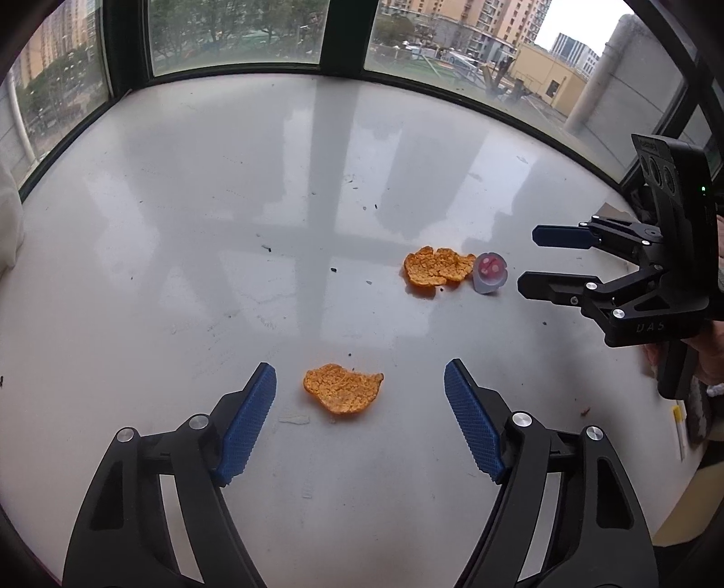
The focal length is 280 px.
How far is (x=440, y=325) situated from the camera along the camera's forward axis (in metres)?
0.183

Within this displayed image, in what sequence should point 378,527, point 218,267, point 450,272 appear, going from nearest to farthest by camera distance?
point 378,527
point 218,267
point 450,272

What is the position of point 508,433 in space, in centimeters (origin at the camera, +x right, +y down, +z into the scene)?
(4.5, 4.2, 6.8)

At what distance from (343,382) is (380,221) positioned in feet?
0.431

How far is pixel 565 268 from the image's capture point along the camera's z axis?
24.4 centimetres

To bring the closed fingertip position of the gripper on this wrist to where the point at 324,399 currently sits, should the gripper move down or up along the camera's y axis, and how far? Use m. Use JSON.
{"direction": "down", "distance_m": 0.021}

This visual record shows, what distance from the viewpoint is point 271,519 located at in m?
0.107

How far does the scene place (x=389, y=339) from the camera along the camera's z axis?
6.74 inches

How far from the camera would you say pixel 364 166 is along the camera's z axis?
0.255 meters

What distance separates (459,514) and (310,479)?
9.3 centimetres

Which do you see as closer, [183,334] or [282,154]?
[183,334]

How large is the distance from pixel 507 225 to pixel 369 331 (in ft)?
0.635

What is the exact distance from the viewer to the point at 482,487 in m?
0.131

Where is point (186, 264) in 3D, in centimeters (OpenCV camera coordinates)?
(-12.4, -2.2, 17.1)

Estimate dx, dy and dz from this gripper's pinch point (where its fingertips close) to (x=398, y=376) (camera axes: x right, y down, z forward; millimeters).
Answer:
(24, 14, 30)

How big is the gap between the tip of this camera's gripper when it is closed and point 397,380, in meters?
0.040

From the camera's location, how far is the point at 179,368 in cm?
13.7

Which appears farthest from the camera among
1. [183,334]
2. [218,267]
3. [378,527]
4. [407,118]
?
[407,118]

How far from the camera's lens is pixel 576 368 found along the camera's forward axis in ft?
0.607

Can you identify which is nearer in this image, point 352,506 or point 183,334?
point 352,506

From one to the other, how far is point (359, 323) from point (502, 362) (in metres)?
0.107

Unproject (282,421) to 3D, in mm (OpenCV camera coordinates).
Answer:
(-42, 69, 136)

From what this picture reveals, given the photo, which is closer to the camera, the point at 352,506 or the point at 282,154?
the point at 352,506

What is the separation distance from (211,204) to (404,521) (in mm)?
266

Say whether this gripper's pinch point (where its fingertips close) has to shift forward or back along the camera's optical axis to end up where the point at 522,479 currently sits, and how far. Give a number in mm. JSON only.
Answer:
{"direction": "back", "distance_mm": 82}

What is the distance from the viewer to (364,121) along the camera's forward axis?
1.009ft

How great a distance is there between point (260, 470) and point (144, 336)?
112 mm
